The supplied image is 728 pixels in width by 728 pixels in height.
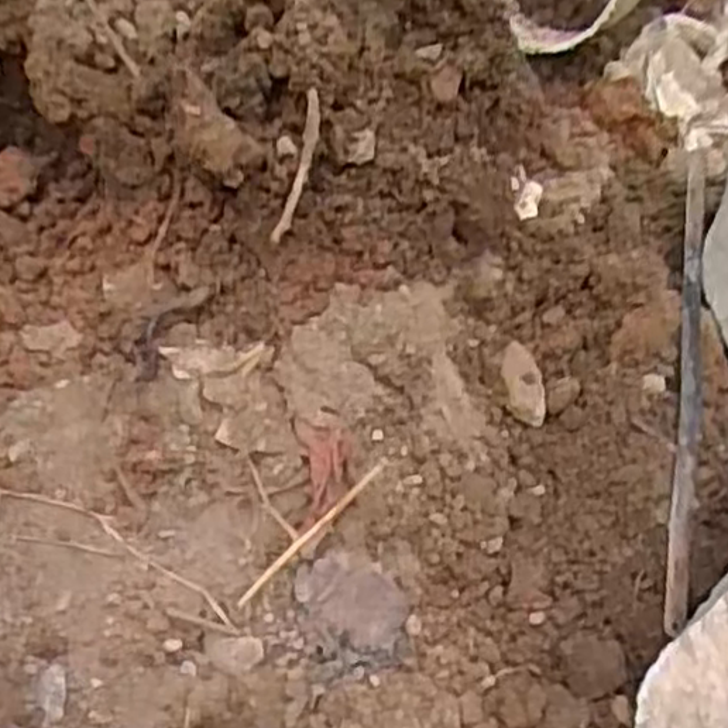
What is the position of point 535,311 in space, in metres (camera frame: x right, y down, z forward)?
(0.102, -0.030, 0.592)

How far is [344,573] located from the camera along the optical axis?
1.599ft

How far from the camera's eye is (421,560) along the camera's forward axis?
19.82 inches

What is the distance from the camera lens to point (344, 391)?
0.51 metres

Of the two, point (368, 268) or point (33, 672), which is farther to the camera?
point (368, 268)

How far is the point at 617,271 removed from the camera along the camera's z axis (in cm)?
58.8

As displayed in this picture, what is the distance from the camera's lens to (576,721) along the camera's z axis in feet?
1.54

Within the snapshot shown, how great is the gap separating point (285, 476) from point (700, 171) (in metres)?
0.34

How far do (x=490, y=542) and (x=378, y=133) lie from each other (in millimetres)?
218

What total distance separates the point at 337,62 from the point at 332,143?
0.04m

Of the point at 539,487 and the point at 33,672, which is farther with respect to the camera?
the point at 539,487

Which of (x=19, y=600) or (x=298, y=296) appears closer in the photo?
(x=19, y=600)

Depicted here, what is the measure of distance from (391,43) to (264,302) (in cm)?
15.3

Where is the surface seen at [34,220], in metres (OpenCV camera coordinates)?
(-0.179, -0.076, 0.549)

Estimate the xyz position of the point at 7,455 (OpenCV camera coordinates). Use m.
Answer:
(-0.170, 0.044, 0.474)

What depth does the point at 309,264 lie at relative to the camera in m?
0.51

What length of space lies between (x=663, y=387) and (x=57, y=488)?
1.088 ft

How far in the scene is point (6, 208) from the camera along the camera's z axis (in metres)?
0.56

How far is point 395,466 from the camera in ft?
1.67

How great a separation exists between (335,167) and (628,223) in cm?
21.3

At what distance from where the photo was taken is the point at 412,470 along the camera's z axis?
1.677ft
